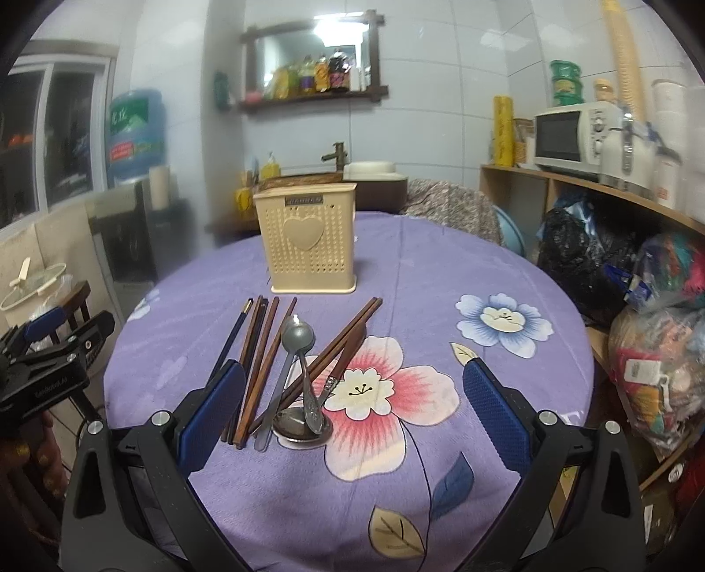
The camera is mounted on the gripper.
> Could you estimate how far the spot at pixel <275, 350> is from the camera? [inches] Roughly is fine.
Approximately 11 inches.
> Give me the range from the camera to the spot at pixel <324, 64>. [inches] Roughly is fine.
Approximately 39 inches.
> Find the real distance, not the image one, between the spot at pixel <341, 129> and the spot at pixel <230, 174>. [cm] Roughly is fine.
Approximately 60 centimetres.
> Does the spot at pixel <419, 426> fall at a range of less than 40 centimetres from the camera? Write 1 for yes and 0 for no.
1
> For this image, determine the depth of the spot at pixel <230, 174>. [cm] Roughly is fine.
Approximately 118 centimetres.
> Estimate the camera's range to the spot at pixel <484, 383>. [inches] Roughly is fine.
Approximately 3 inches.
